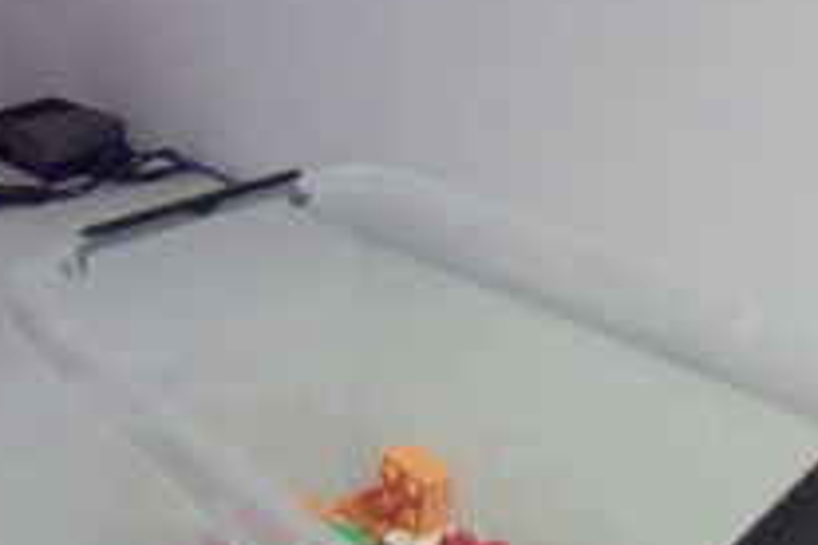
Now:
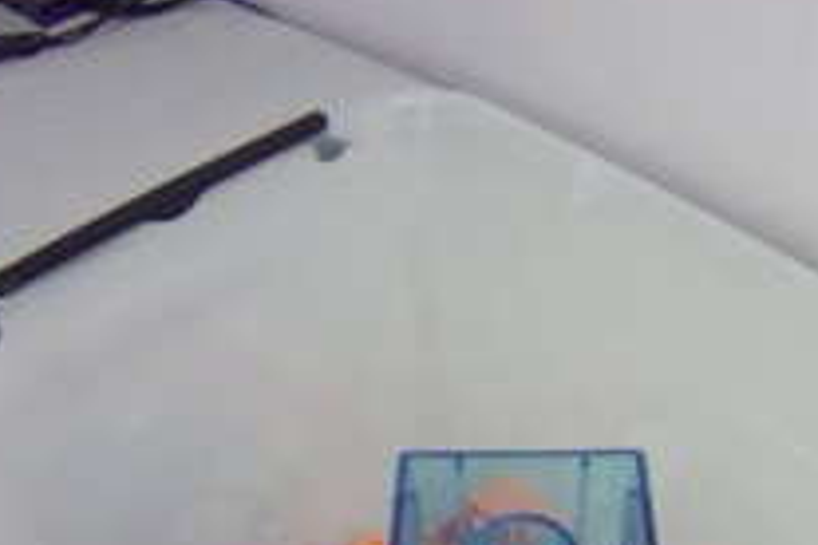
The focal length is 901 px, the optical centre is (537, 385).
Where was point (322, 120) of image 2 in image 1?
[295, 174]
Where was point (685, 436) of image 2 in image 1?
[523, 371]
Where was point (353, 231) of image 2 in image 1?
[312, 253]
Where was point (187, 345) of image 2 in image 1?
[200, 307]
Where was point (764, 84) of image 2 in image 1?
[626, 217]
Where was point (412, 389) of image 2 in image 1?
[346, 384]
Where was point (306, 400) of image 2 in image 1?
[271, 373]
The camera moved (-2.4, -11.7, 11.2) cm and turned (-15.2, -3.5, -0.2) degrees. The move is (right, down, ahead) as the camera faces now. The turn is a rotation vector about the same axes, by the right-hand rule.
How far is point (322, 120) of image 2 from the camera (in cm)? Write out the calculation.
Same point in image 1: (295, 174)
Lens distortion: too large to triangulate
Depth ~ 23.8 cm
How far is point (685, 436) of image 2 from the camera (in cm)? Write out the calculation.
Same point in image 1: (523, 371)
Lens distortion: small
Corrected for the turn = (523, 371) rotated by (15.2, 3.5, 0.2) degrees = (579, 125)
Shift in y = 125 - 436 = -311 px
Pixels from centre = 125 - 385 = -260 px
Depth = (focal length * move down - pixels from centre * move ahead) / shift = (901 * (-11.7) - (-260) * 11.2) / (-311) = (-10541.7 - (-2912)) / (-311) = -7629.7 / (-311) = 24.5 cm
